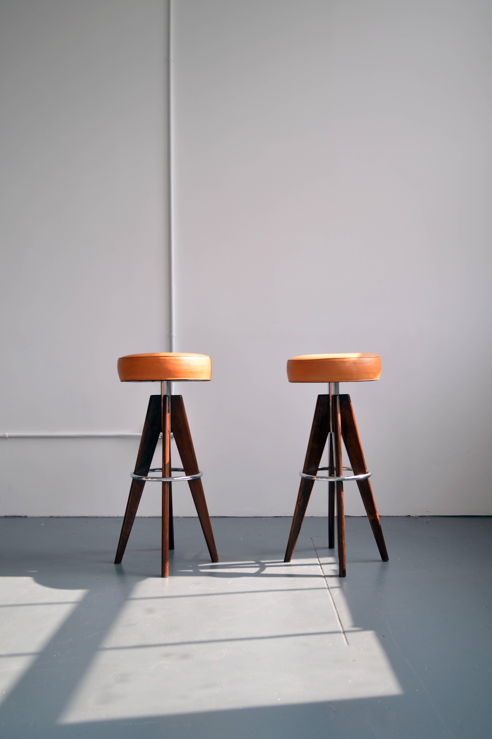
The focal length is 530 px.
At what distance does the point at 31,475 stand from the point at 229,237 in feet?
6.19

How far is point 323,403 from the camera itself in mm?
2390

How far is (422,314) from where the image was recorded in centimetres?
318

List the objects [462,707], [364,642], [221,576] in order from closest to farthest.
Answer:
[462,707] → [364,642] → [221,576]

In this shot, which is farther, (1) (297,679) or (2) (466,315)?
(2) (466,315)

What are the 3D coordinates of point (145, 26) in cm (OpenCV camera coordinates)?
(-61, -207, 321)

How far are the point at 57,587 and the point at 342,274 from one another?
2.25 meters

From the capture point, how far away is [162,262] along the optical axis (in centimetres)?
320

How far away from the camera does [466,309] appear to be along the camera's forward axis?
318 centimetres

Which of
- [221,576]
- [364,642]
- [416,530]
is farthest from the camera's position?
[416,530]

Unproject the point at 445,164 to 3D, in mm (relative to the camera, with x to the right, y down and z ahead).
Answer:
(1194, -1223, 3167)

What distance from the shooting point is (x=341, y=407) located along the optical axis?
7.74 feet

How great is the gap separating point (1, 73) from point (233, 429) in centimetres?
260

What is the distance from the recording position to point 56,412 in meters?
3.22

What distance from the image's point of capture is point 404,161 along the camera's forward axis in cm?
317

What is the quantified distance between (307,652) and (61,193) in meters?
2.87

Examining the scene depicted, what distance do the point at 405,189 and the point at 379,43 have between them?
88 centimetres

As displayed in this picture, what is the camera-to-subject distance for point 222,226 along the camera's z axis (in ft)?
10.5

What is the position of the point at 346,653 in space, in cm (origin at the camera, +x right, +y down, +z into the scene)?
(30, 85, 155)

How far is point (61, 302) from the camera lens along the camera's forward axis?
323 centimetres

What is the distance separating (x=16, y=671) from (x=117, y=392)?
1.87 metres

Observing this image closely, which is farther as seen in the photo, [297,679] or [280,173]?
[280,173]
